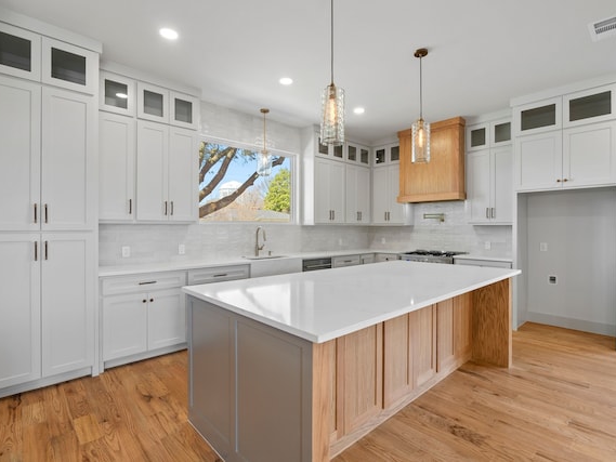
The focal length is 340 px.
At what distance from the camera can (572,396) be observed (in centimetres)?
255

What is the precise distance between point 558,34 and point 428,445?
3.19 meters

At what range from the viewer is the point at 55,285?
2662 mm

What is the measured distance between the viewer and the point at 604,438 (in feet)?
6.73

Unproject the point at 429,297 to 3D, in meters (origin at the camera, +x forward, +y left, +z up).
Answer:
(1.86, -0.66, -0.36)

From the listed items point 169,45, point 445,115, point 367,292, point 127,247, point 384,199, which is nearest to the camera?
point 367,292

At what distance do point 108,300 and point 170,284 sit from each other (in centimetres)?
55

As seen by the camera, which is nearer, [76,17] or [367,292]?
[367,292]

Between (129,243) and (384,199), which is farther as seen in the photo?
(384,199)

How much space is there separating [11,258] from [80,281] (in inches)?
19.0

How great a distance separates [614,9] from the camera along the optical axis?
2.43 m

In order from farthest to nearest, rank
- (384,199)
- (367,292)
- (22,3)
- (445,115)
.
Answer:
(384,199) → (445,115) → (22,3) → (367,292)

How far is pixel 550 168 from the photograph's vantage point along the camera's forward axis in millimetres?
3887

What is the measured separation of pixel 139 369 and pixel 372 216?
4.32 meters

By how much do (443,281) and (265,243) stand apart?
2.89 m

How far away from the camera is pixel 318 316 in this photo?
1.46 metres

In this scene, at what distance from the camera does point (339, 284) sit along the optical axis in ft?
7.46

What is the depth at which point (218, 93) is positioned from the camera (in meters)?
3.91

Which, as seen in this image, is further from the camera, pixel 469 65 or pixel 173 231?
pixel 173 231

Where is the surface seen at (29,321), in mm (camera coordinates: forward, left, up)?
(2548, 2086, -681)

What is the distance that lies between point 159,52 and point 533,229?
4.82 meters

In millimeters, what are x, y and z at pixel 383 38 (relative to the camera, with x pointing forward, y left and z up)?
(2796, -619, 1577)

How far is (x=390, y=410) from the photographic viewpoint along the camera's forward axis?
2.25 metres
